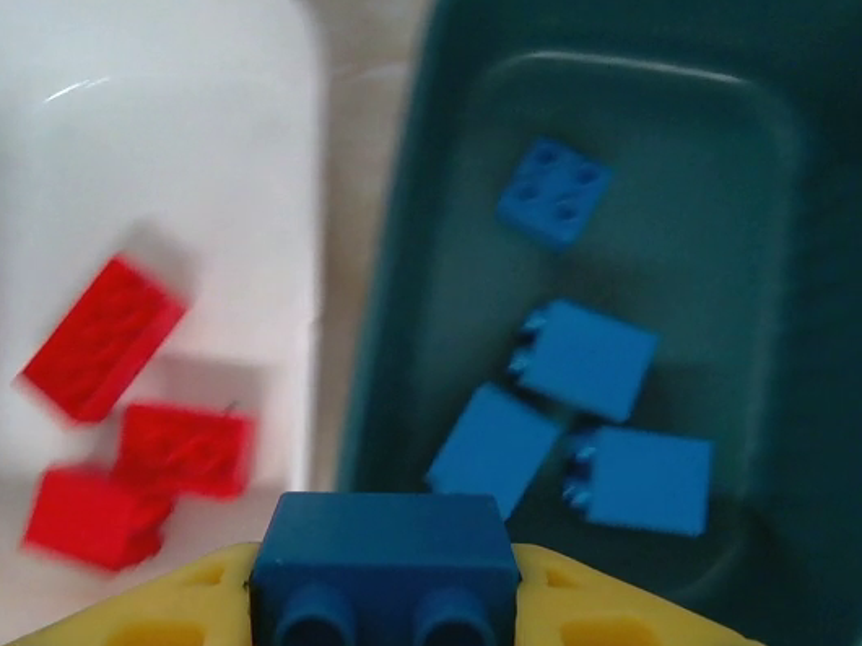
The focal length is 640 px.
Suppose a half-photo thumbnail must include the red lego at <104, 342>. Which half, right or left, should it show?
Left.
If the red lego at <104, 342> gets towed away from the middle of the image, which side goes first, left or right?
Left.
